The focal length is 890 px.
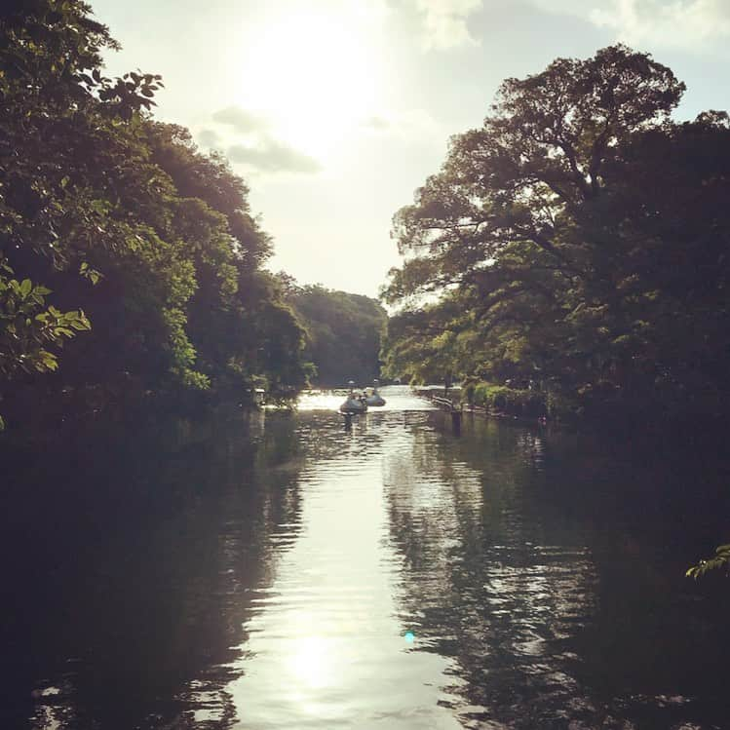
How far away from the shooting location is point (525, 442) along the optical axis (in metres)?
46.4

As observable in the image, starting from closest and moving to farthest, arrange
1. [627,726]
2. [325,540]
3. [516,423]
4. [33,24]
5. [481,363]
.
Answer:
[627,726] → [33,24] → [325,540] → [516,423] → [481,363]

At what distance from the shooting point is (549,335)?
4684 centimetres

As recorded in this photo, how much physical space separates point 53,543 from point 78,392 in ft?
45.3

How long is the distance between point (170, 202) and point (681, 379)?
885 inches

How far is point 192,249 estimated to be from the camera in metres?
38.8

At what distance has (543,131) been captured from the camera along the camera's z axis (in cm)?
4544

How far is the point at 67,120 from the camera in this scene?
22.0 m

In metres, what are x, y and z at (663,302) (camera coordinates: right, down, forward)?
(12.02, -2.51, 35.78)

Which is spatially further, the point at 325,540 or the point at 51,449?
the point at 51,449

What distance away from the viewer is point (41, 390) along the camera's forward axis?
102ft

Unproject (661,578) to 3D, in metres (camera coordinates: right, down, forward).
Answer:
(5.55, 4.00, 16.62)

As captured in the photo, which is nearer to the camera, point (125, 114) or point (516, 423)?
point (125, 114)

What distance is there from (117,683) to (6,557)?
8.92m

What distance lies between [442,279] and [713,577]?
34789 mm

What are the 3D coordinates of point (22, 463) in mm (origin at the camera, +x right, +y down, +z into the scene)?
(-13088, 3766, 33969)

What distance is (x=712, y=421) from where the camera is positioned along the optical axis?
121 ft

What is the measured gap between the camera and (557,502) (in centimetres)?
2605

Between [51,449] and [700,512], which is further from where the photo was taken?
[51,449]

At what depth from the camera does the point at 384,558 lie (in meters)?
18.6

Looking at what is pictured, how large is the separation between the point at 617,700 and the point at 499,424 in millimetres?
52325

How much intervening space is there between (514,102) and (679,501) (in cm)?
2627

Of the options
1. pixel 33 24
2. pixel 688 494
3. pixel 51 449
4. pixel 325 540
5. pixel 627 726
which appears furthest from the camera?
pixel 51 449
